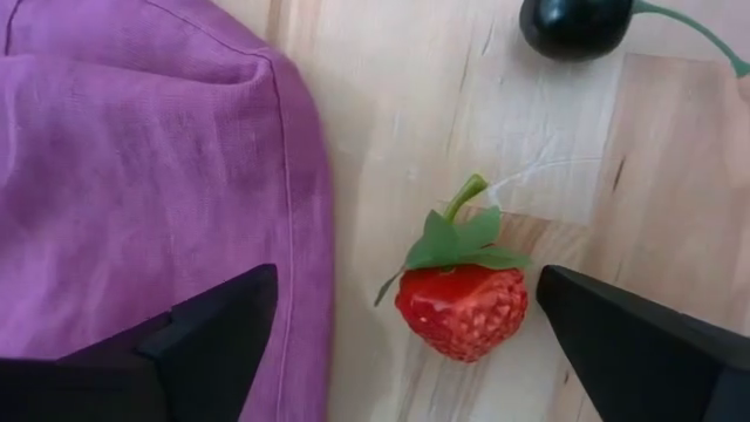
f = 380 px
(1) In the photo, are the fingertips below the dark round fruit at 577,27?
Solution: yes
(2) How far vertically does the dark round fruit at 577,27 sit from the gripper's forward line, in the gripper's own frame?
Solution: up: 6.7 centimetres
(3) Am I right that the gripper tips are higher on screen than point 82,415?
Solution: yes
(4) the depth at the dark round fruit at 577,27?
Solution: 9.5 centimetres
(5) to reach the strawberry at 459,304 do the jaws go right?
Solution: yes
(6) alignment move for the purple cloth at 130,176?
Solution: left: 8.3 centimetres and up: 2.8 centimetres
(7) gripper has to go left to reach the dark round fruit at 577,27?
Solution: no
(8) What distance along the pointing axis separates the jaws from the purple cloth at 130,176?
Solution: 1.1 centimetres
